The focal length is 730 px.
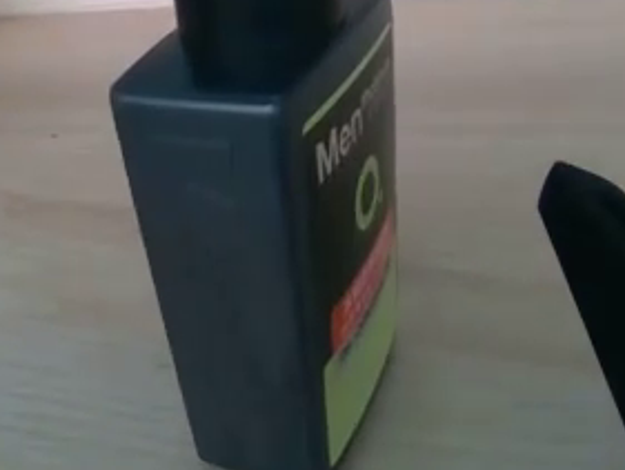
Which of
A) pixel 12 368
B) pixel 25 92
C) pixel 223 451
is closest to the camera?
pixel 223 451

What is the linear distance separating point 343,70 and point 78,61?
32.9 centimetres

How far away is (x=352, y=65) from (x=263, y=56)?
2.0cm

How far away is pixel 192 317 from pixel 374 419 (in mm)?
67

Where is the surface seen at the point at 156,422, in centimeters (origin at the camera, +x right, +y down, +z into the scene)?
(-4.2, 5.1, 19.4)

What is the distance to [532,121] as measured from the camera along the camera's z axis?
1.011 ft

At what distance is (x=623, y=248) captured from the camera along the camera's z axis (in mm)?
108

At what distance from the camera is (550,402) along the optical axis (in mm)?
194

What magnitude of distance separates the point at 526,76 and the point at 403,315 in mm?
167

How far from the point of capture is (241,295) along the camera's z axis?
0.457ft

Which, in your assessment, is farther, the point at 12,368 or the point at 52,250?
the point at 52,250

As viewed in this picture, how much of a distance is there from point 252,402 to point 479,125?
190 mm

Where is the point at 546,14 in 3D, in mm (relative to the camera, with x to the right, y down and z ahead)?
(119, -114, 394)

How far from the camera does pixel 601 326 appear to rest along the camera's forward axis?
0.371 ft

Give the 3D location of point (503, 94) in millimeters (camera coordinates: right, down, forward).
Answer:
(82, -61, 330)

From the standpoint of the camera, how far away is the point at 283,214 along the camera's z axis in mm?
126

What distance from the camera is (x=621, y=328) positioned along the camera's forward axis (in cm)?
10.8

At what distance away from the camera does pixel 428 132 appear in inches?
12.17

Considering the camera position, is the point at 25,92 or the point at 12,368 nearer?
the point at 12,368

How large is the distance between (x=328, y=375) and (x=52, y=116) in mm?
260

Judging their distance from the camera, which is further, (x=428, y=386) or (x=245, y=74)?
(x=428, y=386)

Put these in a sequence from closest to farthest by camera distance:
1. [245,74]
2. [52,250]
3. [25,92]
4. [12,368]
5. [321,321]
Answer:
1. [245,74]
2. [321,321]
3. [12,368]
4. [52,250]
5. [25,92]

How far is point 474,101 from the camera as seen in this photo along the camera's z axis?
0.327 m
